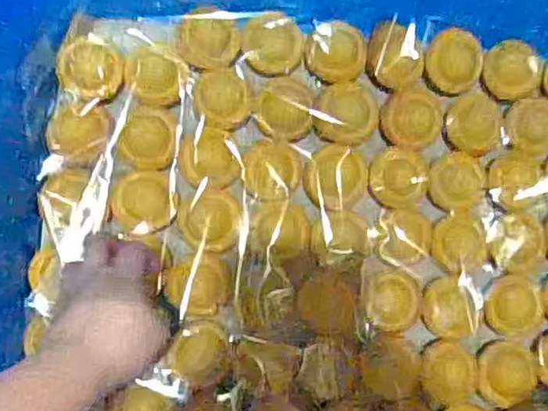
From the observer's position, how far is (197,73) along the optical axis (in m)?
0.629

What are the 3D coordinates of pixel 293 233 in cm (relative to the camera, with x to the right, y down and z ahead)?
(2.0, 2.8, 62.9)

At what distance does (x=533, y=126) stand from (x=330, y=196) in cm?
23.0

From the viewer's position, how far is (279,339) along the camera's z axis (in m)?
0.619

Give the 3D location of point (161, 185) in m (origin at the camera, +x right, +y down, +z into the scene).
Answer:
(-0.108, -0.019, 0.620)

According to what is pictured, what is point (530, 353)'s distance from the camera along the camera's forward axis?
622 millimetres

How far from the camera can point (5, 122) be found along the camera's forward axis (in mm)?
543

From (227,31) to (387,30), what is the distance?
16.2 cm

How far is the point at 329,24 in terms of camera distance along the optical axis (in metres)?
0.642

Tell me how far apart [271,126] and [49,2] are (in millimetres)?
228

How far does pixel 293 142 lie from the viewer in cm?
63.9

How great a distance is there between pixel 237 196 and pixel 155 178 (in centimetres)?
8.0

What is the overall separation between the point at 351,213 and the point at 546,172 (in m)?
0.208

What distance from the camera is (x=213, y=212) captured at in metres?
0.627

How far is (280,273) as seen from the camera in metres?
0.627

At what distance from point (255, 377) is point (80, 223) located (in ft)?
0.726

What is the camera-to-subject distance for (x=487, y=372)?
0.630 m

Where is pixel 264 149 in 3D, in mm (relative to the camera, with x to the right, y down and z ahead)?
(-9, -56, 635)
